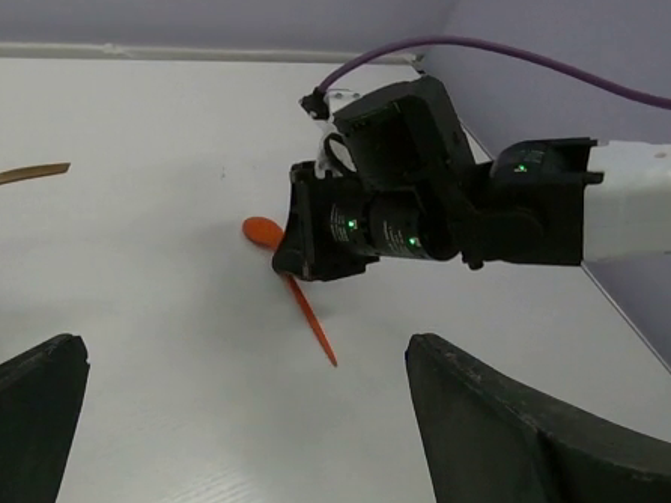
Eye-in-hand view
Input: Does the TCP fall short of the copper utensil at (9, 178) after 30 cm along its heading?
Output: No.
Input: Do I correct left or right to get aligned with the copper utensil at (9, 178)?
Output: Left.
